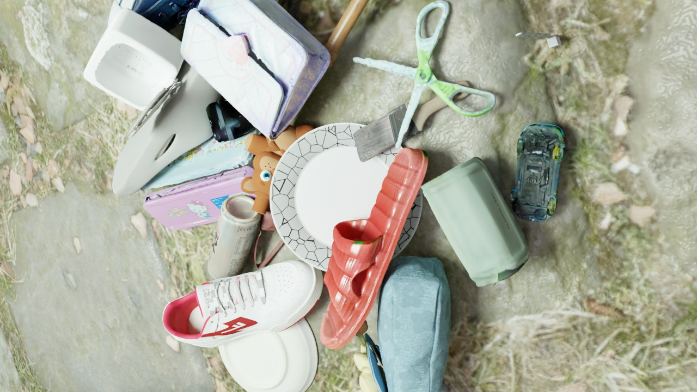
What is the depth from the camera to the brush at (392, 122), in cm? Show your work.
Opposite edges: (357, 154), (468, 94)
Physical span across the view: about 14.7 cm
Span in the image = sqrt((468 - 357)^2 + (154 - 94)^2) = 126 px
Focal length: about 500 px
Depth = focal length * physical span / span in the image = 500 * 14.7 / 126 = 58.3 cm
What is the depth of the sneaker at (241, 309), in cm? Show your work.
Opposite edges: (165, 328), (322, 284)
Physical span across the view: about 22.4 cm
Span in the image = sqrt((322 - 165)^2 + (328 - 284)^2) = 163 px
Depth = focal length * physical span / span in the image = 500 * 22.4 / 163 = 68.7 cm
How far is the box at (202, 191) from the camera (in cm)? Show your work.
Opposite edges: (249, 134), (164, 226)
Physical span across the view: about 18.5 cm
Span in the image = sqrt((249 - 164)^2 + (226 - 134)^2) = 125 px
Depth = focal length * physical span / span in the image = 500 * 18.5 / 125 = 74.0 cm
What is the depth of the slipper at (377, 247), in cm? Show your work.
Opposite edges: (405, 148), (326, 347)
Physical span across the view: about 24.5 cm
Span in the image = sqrt((405 - 326)^2 + (347 - 148)^2) = 214 px
Depth = focal length * physical span / span in the image = 500 * 24.5 / 214 = 57.2 cm
